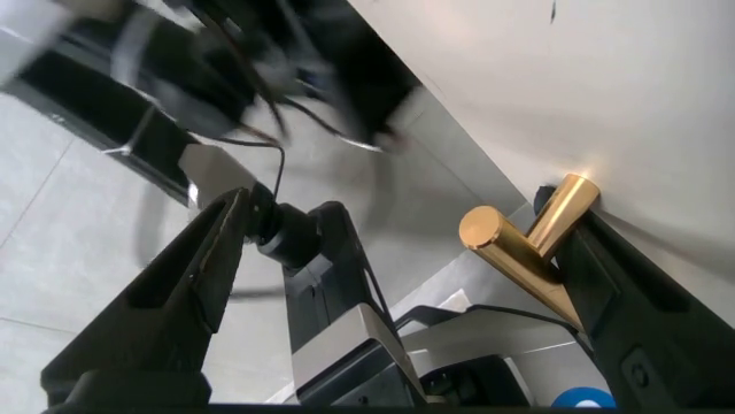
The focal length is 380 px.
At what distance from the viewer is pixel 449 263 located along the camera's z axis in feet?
3.112

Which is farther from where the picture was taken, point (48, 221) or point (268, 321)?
point (268, 321)

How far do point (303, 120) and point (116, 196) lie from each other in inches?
13.70

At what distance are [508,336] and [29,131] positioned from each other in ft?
2.511

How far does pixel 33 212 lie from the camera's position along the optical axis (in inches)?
24.10

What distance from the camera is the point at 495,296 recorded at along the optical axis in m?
0.822

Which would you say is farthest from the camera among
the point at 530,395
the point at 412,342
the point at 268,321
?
the point at 268,321

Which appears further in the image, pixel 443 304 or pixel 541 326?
pixel 443 304

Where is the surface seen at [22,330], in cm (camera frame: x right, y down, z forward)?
(-70.7, 25.7, 76.0)

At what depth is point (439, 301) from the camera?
3.019 ft

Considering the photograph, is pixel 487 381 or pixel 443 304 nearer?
pixel 487 381

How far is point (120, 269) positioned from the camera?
0.730 meters

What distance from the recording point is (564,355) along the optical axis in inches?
19.04

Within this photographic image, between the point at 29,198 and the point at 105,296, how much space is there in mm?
252

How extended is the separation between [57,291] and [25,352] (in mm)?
217

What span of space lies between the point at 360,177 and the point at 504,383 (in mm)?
422

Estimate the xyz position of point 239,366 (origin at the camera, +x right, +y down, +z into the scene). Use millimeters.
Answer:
(-334, 423, 978)

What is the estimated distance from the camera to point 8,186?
58.0cm

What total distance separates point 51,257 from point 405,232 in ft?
2.259

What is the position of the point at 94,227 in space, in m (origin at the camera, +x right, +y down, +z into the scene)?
(-0.483, 0.038, 0.658)

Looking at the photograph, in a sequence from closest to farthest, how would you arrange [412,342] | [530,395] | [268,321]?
[530,395] < [412,342] < [268,321]

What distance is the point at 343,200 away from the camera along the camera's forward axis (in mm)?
759

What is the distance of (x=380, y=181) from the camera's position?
743 mm
